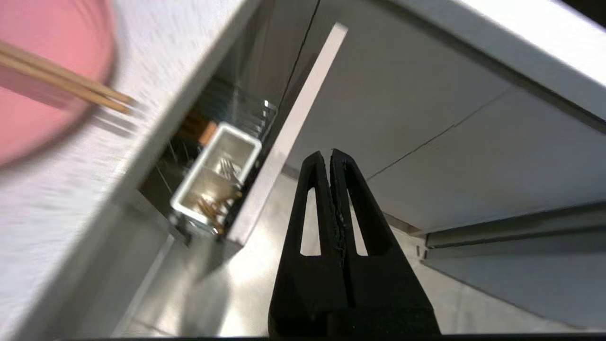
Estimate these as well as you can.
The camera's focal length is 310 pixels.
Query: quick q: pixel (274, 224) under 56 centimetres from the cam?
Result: no
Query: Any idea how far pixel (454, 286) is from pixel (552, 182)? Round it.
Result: around 68 centimetres
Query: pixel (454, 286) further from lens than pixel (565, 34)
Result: yes
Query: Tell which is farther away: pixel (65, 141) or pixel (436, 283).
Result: pixel (436, 283)
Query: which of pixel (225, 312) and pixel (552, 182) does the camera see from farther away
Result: pixel (225, 312)
